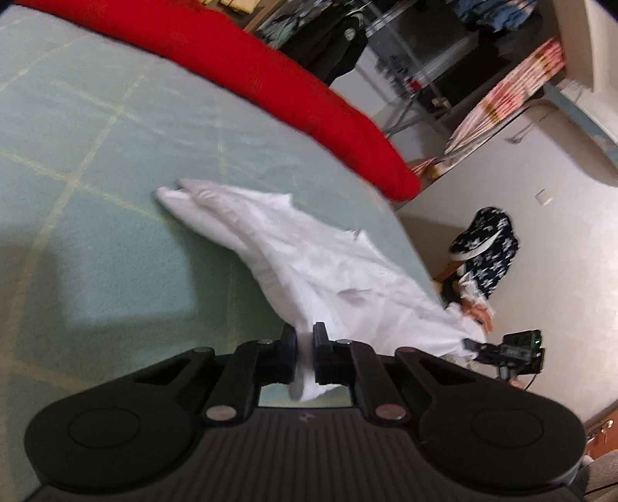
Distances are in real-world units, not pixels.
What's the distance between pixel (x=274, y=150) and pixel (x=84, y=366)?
45.4 cm.
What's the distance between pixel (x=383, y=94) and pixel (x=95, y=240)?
292.2 cm.
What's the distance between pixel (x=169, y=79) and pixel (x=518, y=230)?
183.2 cm.
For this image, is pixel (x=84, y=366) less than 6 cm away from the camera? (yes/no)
No.
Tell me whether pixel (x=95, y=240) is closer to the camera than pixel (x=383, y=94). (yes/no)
Yes.
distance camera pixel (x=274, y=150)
48.3 cm.
